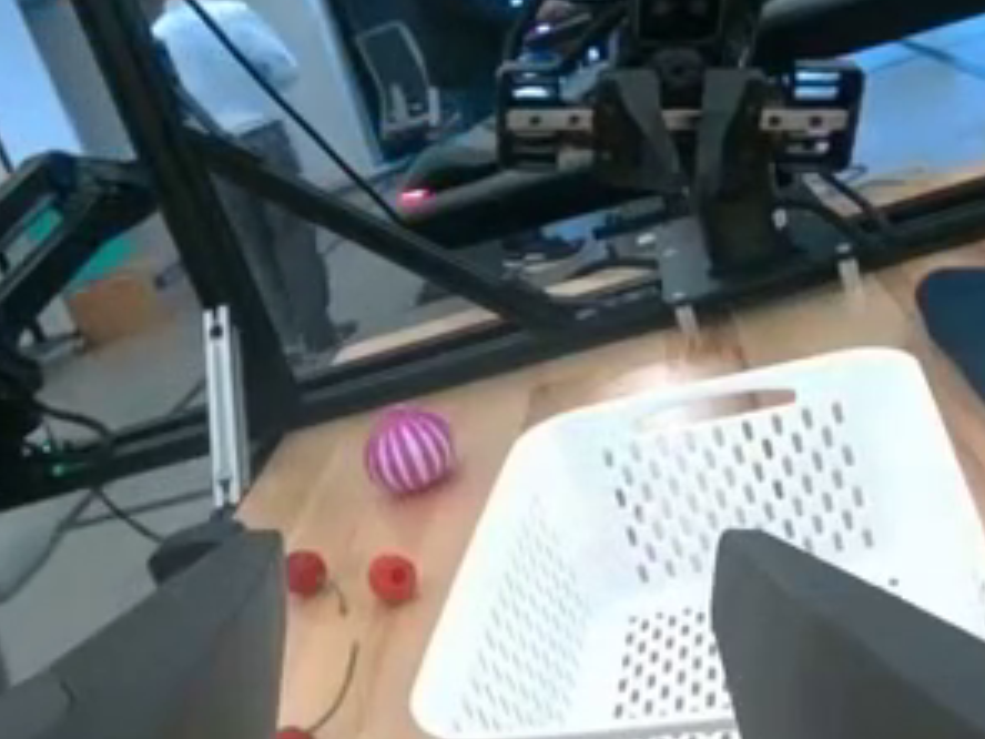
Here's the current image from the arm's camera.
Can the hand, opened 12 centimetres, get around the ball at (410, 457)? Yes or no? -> yes
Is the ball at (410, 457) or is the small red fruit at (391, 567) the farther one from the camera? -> I'd go with the ball.
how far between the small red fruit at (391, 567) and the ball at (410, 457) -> Around 12.0 centimetres.
